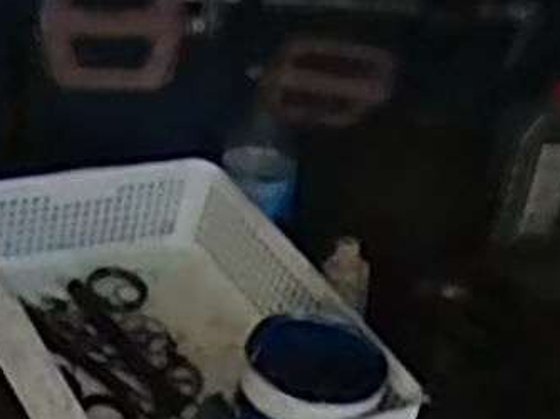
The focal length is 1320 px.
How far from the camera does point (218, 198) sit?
3.730 feet

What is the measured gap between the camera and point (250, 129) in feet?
4.06

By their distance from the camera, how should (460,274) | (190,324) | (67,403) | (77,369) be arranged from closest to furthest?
(67,403), (77,369), (190,324), (460,274)

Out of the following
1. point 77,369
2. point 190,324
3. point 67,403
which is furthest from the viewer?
point 190,324

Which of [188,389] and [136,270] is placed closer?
[188,389]

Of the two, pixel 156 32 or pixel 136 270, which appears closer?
pixel 156 32

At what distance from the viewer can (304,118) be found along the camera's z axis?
1.09 meters

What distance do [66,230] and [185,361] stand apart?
0.15m

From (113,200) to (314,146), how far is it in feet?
0.57

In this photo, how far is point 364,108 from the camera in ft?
3.50

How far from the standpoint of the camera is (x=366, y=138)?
109.4 centimetres

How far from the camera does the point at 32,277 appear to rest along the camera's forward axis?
1061 mm

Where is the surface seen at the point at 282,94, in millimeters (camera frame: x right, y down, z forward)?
(2, -93, 1071)

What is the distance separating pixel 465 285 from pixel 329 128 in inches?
8.90

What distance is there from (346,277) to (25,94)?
1.098 ft

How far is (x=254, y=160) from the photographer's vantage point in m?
1.28

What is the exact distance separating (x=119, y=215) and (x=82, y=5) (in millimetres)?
252

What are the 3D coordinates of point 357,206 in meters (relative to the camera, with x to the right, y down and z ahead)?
(0.067, -0.002, 1.149)

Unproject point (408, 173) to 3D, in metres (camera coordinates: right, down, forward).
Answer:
(0.109, -0.030, 1.131)

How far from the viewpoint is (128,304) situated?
109.2cm

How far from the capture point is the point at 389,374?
96.6cm

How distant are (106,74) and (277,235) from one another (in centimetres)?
22.6

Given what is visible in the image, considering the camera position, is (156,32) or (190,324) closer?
(156,32)
